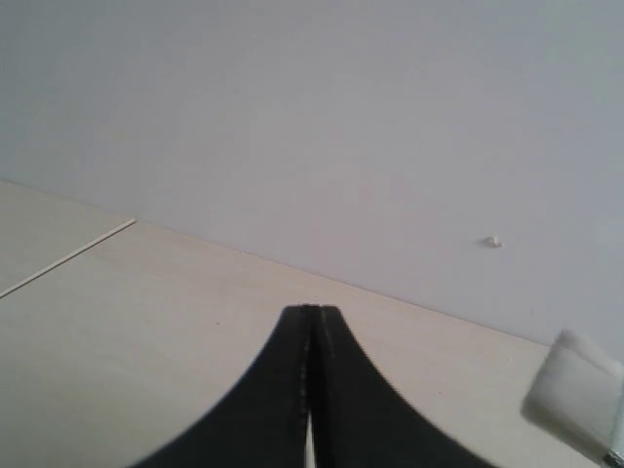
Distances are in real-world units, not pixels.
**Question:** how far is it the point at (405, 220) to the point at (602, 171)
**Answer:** 242 millimetres

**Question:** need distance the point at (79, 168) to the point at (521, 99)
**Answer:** 644 millimetres

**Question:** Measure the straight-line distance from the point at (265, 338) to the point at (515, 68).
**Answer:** 424 millimetres

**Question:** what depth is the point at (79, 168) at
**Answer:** 761 millimetres

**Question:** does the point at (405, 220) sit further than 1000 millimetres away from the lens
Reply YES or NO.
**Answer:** NO

